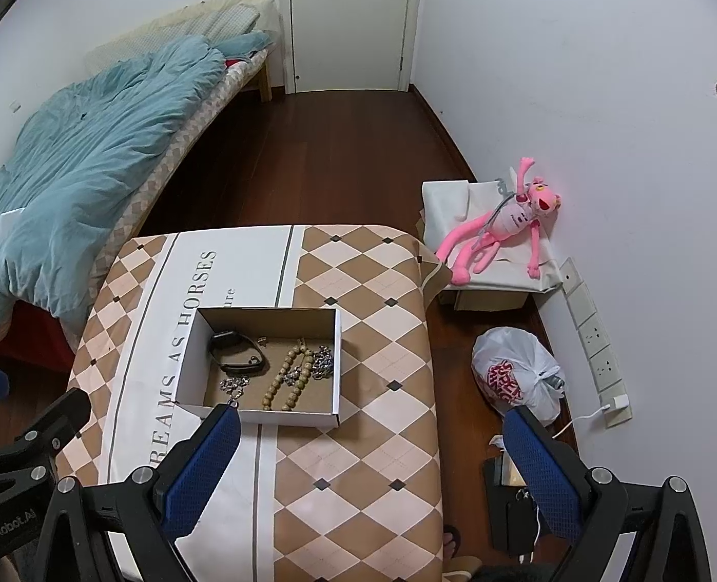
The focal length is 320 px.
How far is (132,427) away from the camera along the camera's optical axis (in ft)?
1.044

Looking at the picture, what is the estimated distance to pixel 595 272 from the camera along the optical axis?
604 mm

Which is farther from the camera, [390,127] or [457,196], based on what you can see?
[390,127]

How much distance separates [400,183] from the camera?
1.363m

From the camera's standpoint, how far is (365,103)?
6.352 feet

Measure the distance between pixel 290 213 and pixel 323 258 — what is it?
81.5cm

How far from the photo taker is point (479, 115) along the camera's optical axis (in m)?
1.126

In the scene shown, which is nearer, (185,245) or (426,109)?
(185,245)

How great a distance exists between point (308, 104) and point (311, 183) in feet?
3.339

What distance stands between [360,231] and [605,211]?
56.8 centimetres

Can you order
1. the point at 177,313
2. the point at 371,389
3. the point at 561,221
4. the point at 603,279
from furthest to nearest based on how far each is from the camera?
the point at 561,221, the point at 603,279, the point at 177,313, the point at 371,389

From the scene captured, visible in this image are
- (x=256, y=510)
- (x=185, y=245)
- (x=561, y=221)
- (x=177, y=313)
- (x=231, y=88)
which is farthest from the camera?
(x=231, y=88)

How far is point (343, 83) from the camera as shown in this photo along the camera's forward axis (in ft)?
6.759

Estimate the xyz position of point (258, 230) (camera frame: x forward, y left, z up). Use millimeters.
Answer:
(524, 172, 106)

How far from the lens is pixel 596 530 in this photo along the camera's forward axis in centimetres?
3.8

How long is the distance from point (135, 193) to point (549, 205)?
1046 millimetres

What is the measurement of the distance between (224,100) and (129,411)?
4.232ft

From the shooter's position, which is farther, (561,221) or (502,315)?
(502,315)

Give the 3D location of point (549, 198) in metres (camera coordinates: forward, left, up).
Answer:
(0.696, -0.494, 0.253)

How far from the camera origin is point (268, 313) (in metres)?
0.357

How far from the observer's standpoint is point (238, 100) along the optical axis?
2021mm

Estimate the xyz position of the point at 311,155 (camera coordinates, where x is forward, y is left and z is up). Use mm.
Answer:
(1489, 238, 687)

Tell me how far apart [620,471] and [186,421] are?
2.822 ft
